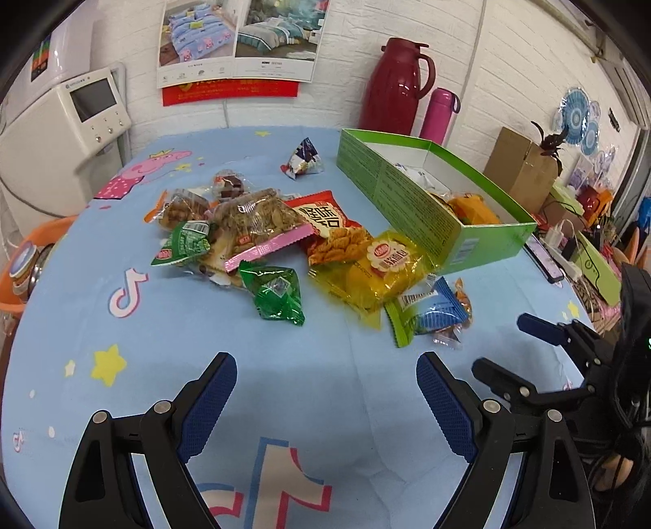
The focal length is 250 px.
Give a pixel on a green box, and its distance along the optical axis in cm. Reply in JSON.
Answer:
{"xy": [424, 208], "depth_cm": 24.0}

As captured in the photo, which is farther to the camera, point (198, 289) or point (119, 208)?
point (119, 208)

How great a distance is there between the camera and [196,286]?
0.666 ft

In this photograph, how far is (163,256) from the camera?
18.4cm

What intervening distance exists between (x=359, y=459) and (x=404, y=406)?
51 mm

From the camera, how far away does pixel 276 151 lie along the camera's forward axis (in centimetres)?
42.5

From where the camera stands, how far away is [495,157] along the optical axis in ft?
2.153

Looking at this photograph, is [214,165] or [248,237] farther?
[214,165]

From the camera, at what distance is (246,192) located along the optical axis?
0.278 metres

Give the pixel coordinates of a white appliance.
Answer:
(64,134)

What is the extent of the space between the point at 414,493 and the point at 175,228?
0.280 m

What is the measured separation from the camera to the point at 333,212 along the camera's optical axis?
0.834 ft

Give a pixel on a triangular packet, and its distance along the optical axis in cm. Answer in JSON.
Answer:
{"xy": [302, 159], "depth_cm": 33.5}

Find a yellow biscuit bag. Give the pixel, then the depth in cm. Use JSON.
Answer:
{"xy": [378, 270], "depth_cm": 19.2}

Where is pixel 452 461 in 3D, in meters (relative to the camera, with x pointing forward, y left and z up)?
(0.133, -0.092, -0.128)

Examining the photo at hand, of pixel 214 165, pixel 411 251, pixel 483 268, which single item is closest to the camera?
pixel 411 251

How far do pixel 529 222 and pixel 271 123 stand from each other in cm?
62.7

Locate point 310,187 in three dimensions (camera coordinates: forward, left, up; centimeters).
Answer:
(33.7, 2.4, 14.0)

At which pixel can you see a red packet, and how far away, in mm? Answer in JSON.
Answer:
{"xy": [325, 222], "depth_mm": 238}

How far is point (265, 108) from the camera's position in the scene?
515 millimetres

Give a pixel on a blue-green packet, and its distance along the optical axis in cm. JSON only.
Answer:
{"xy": [427, 311], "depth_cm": 18.5}

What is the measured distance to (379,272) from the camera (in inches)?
7.54

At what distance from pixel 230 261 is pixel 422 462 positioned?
0.678 ft
